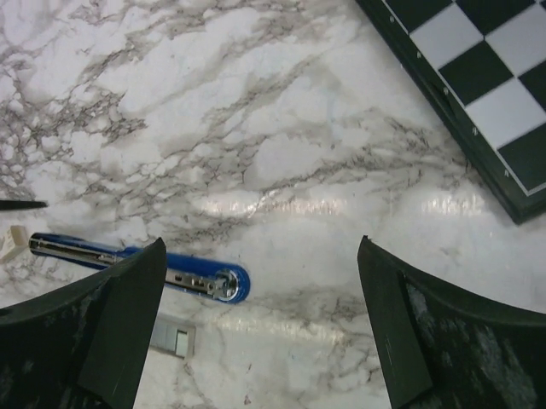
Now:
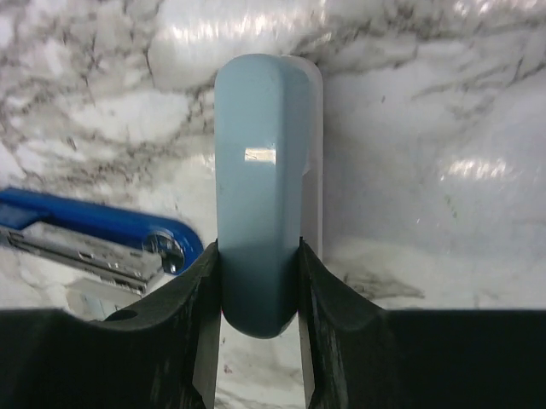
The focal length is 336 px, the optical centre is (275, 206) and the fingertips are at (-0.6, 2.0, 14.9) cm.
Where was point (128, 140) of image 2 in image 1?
[221, 216]
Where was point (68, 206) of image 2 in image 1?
[170, 255]
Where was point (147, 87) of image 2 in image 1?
[239, 188]
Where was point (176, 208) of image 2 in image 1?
[238, 257]
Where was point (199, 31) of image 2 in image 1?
[272, 164]
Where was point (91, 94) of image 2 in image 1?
[208, 191]
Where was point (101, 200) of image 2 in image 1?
[191, 253]
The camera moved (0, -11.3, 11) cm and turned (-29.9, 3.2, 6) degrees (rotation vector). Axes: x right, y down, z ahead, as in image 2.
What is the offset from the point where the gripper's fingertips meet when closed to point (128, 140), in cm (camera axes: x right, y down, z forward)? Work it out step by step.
Same point in image 1: (221, 216)
Lens distortion: small
With the camera's turn undone = (221, 216) rotated by (29.9, -3.2, -6) degrees = (184, 33)
Shift in y = 33 - 140 = -107 px
Pixels from centre = 33 - 206 = -173 px
Depth = (focal length · move down - pixels from centre · move ahead) / shift = (336 · (-11.3) - (-173) · 11) / (-107) = (-3796.8 - (-1903)) / (-107) = -1893.8 / (-107) = 17.7 cm
Right of the camera = (x - centre x) · depth / focal length = (128 - 275) · 17.7 / 336 = -7.7 cm
Down from the camera = (y - centre y) · depth / focal length = (140 - 206) · 17.7 / 336 = -3.5 cm
Offset = (right, down, depth) - fingertips = (-7.7, -3.5, 17.7) - (-0.6, 2.0, 14.9) = (-7.1, -5.5, 2.8) cm
Would closing now pinch that exact spot? no
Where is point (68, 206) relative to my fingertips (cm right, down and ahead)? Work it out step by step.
Same point in image 1: (170, 255)
Lens distortion: small
With the camera's turn undone = (170, 255) rotated by (29.9, -3.2, -6) degrees = (139, 86)
Shift in y = 86 - 206 = -120 px
Pixels from centre = 86 - 206 = -120 px
Depth = (focal length · move down - pixels from centre · move ahead) / shift = (336 · (-11.3) - (-120) · 11) / (-120) = (-3796.8 - (-1320)) / (-120) = -2476.8 / (-120) = 20.6 cm
Right of the camera = (x - centre x) · depth / focal length = (68 - 275) · 20.6 / 336 = -12.7 cm
Down from the camera = (y - centre y) · depth / focal length = (206 - 206) · 20.6 / 336 = 0.0 cm
Offset = (right, down, depth) - fingertips = (-12.7, 0.0, 20.6) - (-0.6, 2.0, 14.9) = (-12.1, -2.0, 5.7) cm
Would closing now pinch that exact spot? no
